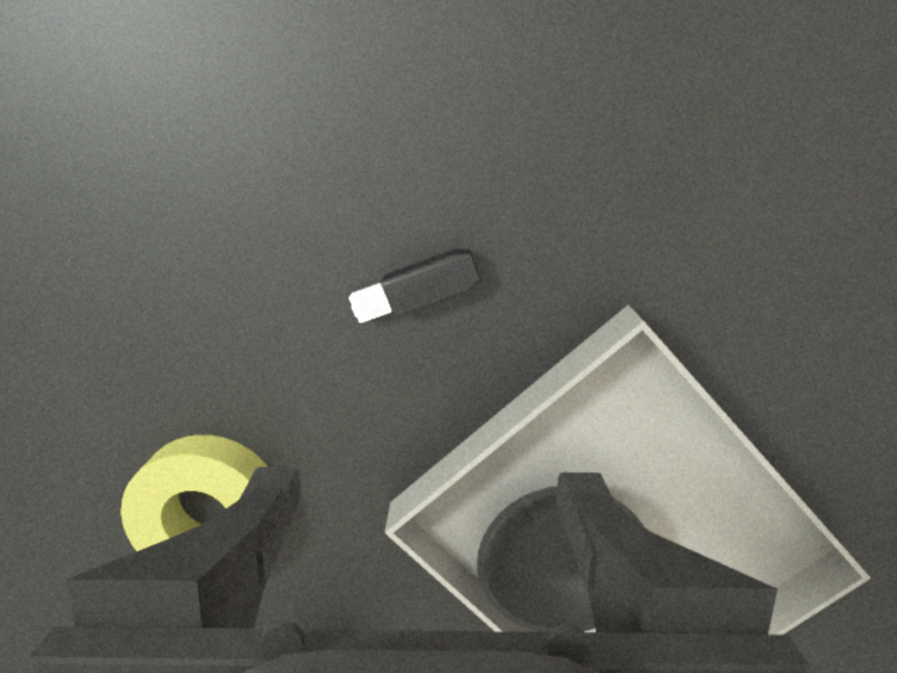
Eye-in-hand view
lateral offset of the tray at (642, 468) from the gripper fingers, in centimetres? My estimate is 9.5 centimetres to the right.
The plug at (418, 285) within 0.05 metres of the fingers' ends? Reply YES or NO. NO
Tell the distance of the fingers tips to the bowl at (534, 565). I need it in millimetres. Approximately 192 millimetres.
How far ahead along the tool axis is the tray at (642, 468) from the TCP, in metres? About 0.140 metres, forward only.
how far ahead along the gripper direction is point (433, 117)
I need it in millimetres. Roughly 144 millimetres.
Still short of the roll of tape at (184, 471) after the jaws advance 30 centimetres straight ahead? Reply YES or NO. NO
